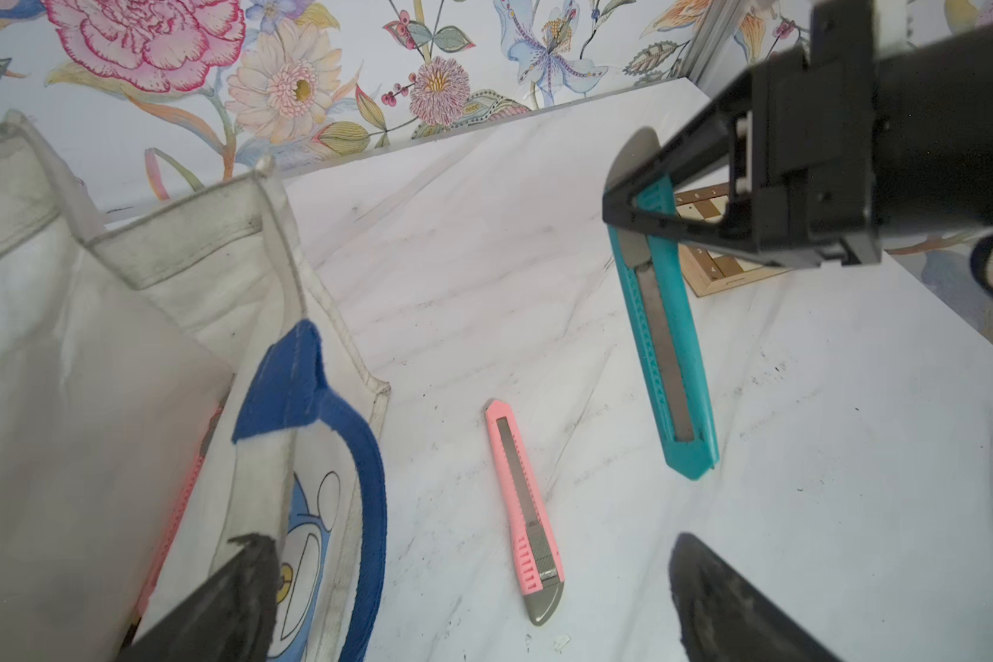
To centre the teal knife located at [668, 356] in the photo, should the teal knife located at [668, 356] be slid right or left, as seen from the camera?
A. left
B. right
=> A.
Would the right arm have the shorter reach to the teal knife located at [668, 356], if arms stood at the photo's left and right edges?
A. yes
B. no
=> A.
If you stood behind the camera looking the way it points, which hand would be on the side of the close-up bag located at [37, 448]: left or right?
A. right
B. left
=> B.
